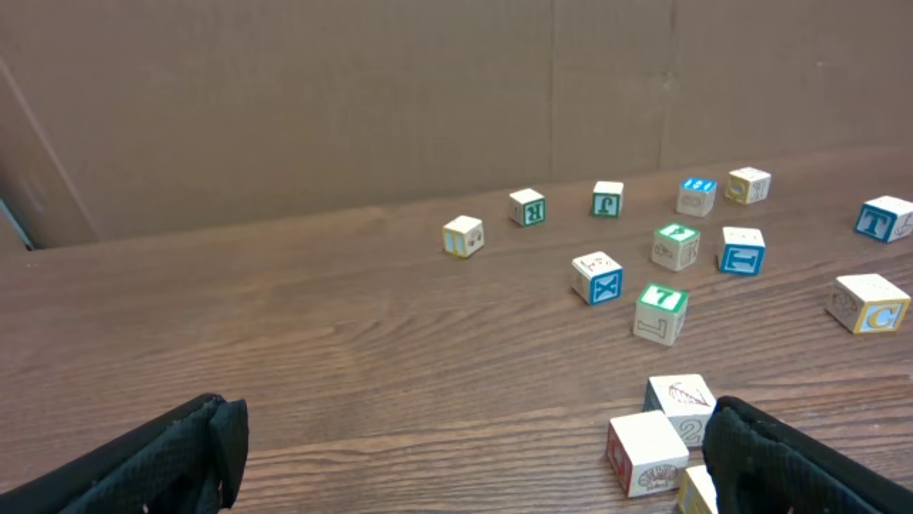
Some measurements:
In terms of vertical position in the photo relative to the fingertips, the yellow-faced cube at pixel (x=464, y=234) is further up.
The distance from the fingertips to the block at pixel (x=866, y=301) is 35.7 cm.
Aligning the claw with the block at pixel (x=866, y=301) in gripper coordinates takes 28.0 cm right and 9.3 cm down.
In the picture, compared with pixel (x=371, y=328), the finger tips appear lower.
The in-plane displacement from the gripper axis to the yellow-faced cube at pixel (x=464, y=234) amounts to 0.6 cm right and 11.0 cm down.
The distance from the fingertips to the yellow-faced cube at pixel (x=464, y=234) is 37.1 cm.
